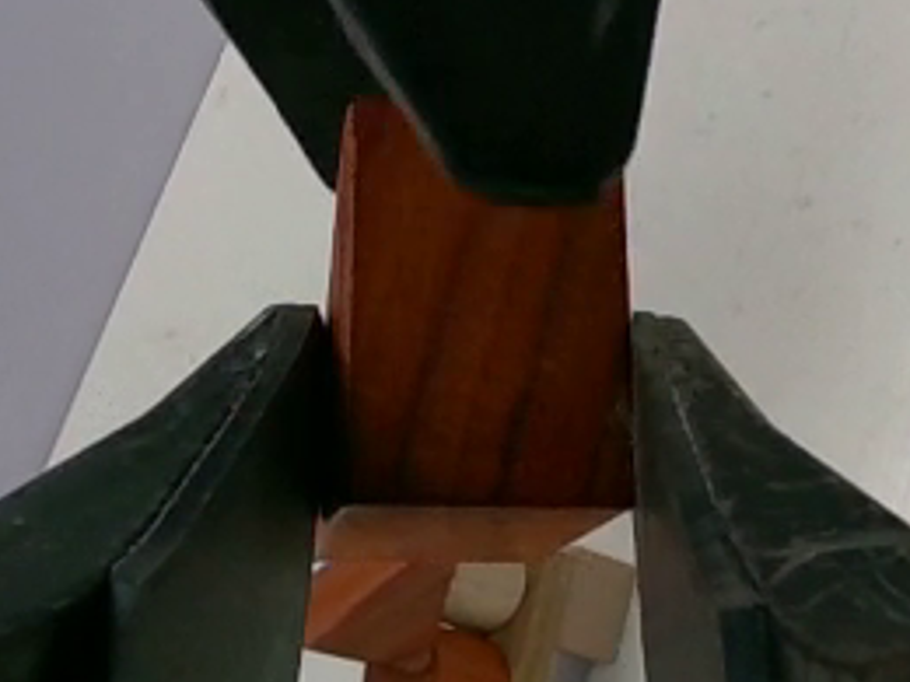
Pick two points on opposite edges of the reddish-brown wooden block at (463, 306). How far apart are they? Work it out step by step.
Actual span ≈ 3.0 cm
Edges: (330, 306), (628, 306)
Span in pixels = 628 − 330 = 298 px
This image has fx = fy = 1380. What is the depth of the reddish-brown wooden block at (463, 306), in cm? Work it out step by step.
Distance from the camera = focal length × actual span ÷ span in pixels = 1380 × 3.0 ÷ 298 = 13.9 cm
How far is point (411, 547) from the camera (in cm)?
15.4
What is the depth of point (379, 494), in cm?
13.0
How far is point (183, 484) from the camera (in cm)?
9.4
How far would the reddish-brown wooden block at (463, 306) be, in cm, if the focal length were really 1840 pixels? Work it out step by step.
Distance from the camera = focal length × actual span ÷ span in pixels = 1840 × 3.0 ÷ 298 = 18.5 cm
